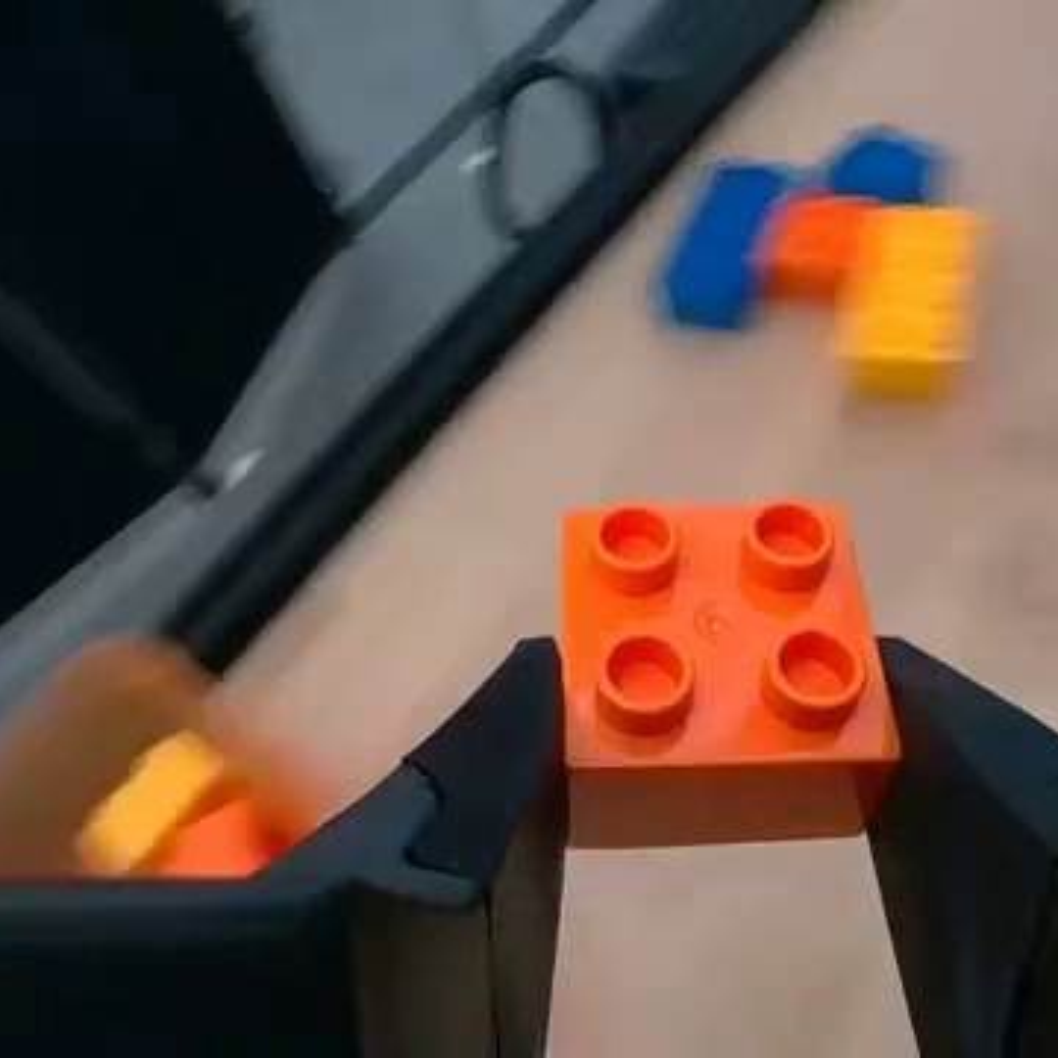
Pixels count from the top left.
Which is closer to where the photo was taken from, the yellow block at column 909, row 283 or the orange four-stud block at column 733, row 745? Answer: the orange four-stud block
Ignore everything else; how wide is the yellow block at column 909, row 283? Answer: 36 millimetres
Report the point-to-point distance between the orange four-stud block at column 733, row 745 and the blue block at column 706, row 283. Answer: 251 millimetres
